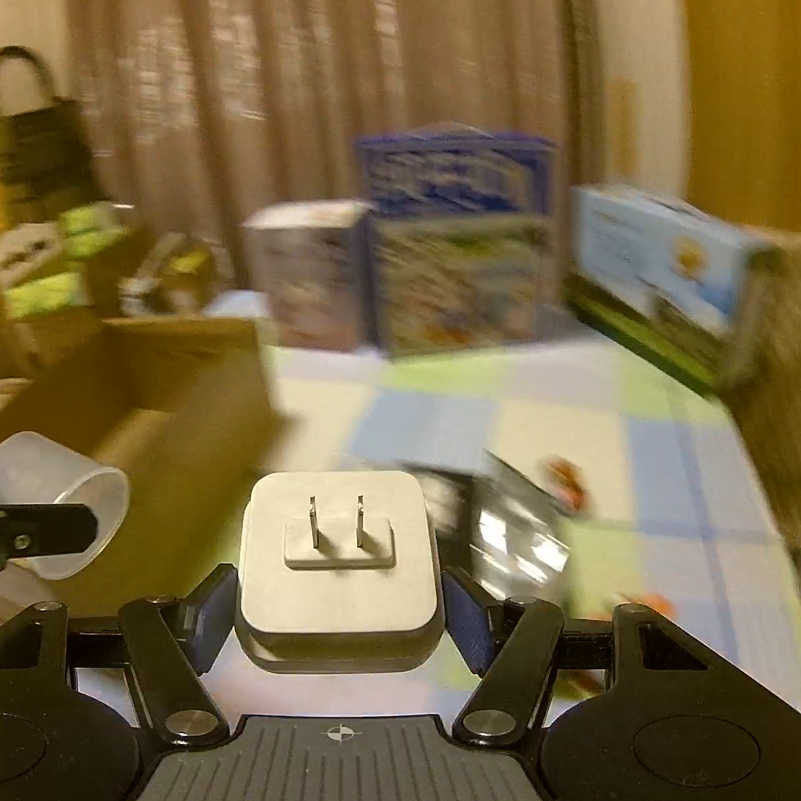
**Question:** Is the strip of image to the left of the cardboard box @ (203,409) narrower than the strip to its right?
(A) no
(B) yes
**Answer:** (B) yes

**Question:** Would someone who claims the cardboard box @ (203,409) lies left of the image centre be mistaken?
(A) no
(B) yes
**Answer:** (A) no

